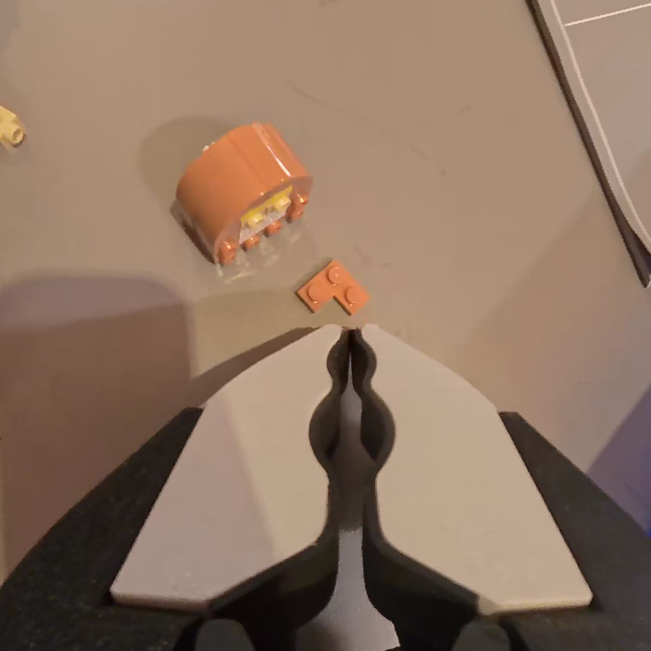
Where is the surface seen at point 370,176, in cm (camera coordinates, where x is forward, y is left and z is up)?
(16.3, -1.5, 4.5)

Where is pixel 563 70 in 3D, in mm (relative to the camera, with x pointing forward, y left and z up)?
(179, -84, 87)

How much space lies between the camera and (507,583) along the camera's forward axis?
62 mm

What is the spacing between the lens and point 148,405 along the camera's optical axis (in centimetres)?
13.9

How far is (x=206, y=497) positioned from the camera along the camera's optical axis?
76 mm

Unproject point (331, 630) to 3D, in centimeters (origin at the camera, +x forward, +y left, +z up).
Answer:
(13.7, -0.2, -8.8)

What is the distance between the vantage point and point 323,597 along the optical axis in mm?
72

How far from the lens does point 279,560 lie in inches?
2.59

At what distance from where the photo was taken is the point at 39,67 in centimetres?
14.9

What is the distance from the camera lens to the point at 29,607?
0.201 ft

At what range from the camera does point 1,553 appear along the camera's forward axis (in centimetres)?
12.6

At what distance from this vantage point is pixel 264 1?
0.17m
